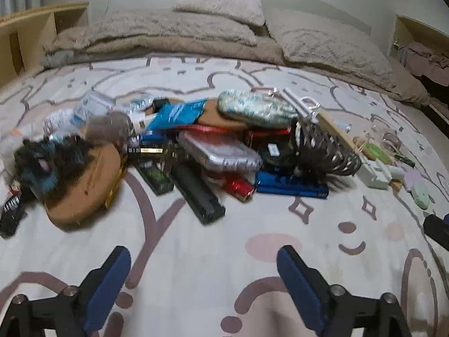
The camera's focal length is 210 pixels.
> how far is the folded quilt at pixel (171,30) from the bunny-print bedcover at pixel (191,264) in real life
The estimated distance from the folded quilt at pixel (171,30) to the bunny-print bedcover at pixel (191,264) is 73.5 cm.
> the depth at the bunny-print bedcover at pixel (191,264)?
The bunny-print bedcover at pixel (191,264) appears at a camera distance of 14.6 cm.
> What's the as-the-crow-flies distance from the brown cork coaster at pixel (84,187) to the black bar at pixel (197,194)?
The black bar at pixel (197,194) lies at a distance from the brown cork coaster at pixel (84,187) of about 10.5 cm.
> For a two-finger grasp, how wide is the black bar at pixel (197,194)?
The estimated width of the black bar at pixel (197,194) is 2.3 cm.
> Tell me the distance from the viewpoint to the folded quilt at pixel (171,30).
The distance from the camera to the folded quilt at pixel (171,30) is 54.0 cm.
> How do the brown cork coaster at pixel (84,187) and the blue bar at pixel (291,188) compare, which is closer to the camera?
Between the brown cork coaster at pixel (84,187) and the blue bar at pixel (291,188), the lens is nearest to the brown cork coaster.
